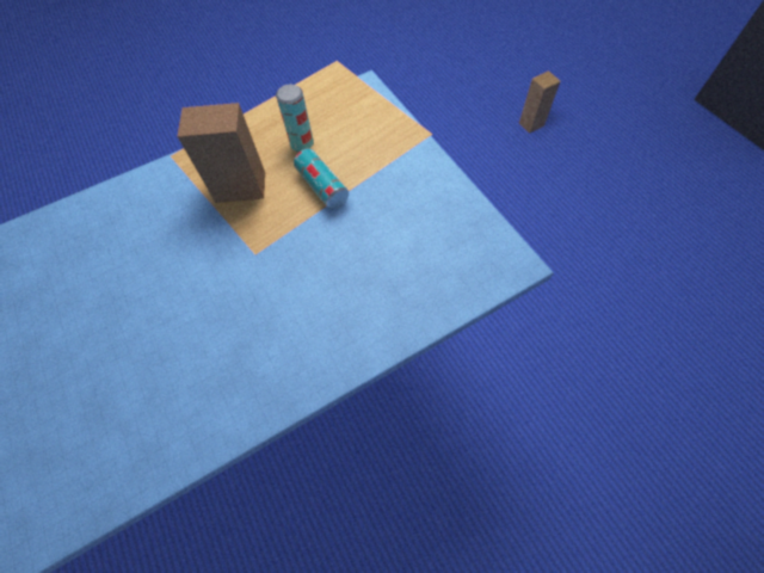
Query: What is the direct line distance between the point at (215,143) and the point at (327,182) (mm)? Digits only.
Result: 207
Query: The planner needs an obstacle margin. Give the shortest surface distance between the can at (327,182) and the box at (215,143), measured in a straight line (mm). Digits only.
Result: 65
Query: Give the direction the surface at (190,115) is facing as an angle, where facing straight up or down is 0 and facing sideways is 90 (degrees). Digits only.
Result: 0
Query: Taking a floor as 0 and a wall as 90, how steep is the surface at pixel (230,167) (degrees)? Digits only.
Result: 90
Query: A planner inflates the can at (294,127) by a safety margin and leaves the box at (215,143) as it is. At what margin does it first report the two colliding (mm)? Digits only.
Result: 79
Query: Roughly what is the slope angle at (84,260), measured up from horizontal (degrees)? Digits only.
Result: 0
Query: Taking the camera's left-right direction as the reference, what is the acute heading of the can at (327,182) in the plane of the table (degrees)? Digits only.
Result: 54
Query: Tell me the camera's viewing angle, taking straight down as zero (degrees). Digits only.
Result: 28
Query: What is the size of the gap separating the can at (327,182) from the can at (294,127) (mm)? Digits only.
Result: 37
